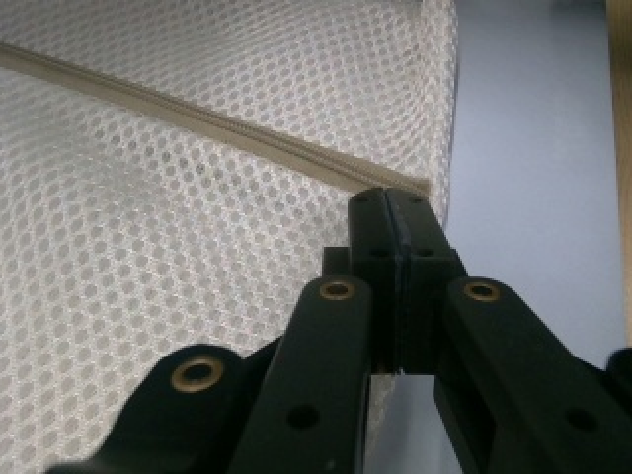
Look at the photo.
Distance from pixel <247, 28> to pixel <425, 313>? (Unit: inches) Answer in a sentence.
A straight line from pixel <425, 313> to pixel <247, 28> would be 4.7 inches long.
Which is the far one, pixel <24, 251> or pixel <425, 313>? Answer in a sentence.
Between pixel <24, 251> and pixel <425, 313>, the object deeper in the scene is pixel <24, 251>.
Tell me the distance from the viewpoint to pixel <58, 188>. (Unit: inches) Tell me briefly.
The depth at pixel <58, 188> is 4.5 inches.
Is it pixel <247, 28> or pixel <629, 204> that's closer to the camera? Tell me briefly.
Depth-wise, of pixel <247, 28> and pixel <629, 204>, the nearer is pixel <629, 204>.
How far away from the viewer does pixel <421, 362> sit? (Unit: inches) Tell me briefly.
From the lens, pixel <421, 362> is about 3.1 inches away.
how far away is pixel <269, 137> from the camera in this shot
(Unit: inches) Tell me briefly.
The camera sees pixel <269, 137> at a depth of 4.8 inches.
